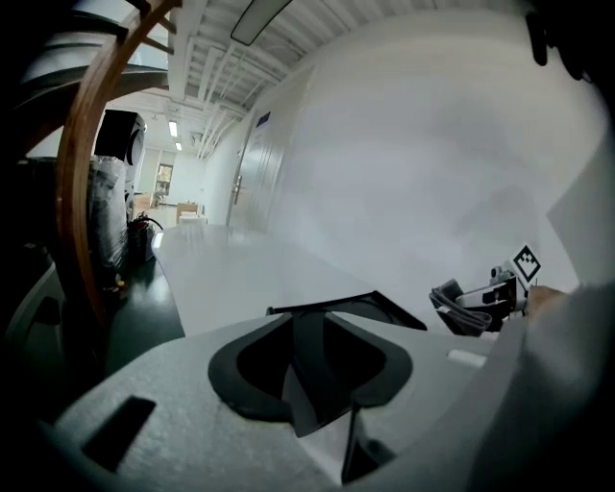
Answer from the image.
Which has the larger depth value, the spot at pixel 417,299 or the box near 380,310? Answer in a sentence.
I think the spot at pixel 417,299.
whats closer to the camera the spot at pixel 262,164 or the spot at pixel 427,288
Tell me briefly.
The spot at pixel 427,288, it seems.
How long would a straight line from the box near 380,310 to the spot at pixel 262,164 be? In centimetres, please. Answer in a sentence.
That's roughly 134 cm.
How far does the spot at pixel 203,141 lie from the point of view of this shot? In centimetres, please. Tell me briefly.
Estimated at 347 cm.
does the camera sit more than 100 cm from the spot at pixel 356,218
Reply YES or NO.
NO
Along the viewing direction, how far away is the spot at pixel 425,290? In centimetres, please. Tell me briefly.
About 36 cm.
How far back from the lens is the spot at pixel 440,240? In centimetres, please. Tell me briefly.
34 cm.
